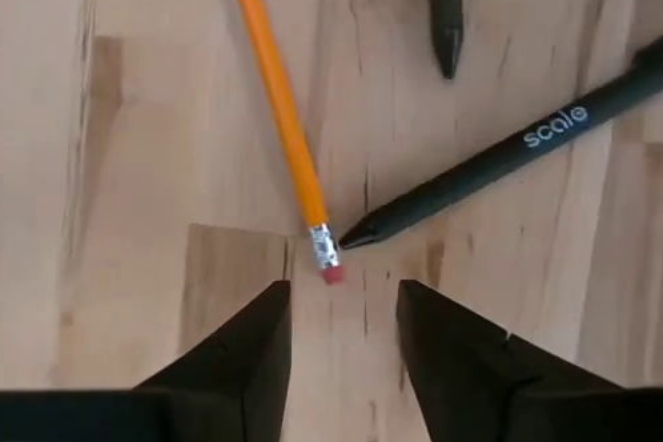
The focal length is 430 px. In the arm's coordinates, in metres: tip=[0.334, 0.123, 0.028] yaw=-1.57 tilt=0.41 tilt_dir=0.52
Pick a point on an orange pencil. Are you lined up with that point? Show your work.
Orange pencil: pixel (281, 108)
Where the gripper would land: (364, 278)
Error right in the picture ≈ -0.026 m
Error up in the picture ≈ 0.055 m
Picture right, in the arm's axes = (cos(yaw), sin(yaw)) = (cos(-1.57), sin(-1.57)) = (0.001, -1.000)
Picture up, in the arm's axes = (-sin(yaw), cos(yaw)) = (1.000, 0.001)
Move = error right × picture right + error up × picture up = -0.026 × (0.001, -1.000) + 0.055 × (1.000, 0.001) = (0.055, 0.026) m
Target = tip + move = (0.334, 0.123) + (0.055, 0.026) = (0.389, 0.149) m
Distance to move = √(0.055² + 0.026²) = 0.061 m
Lined up (within 0.02 m)? 0.061 ≥ 0.02, so no
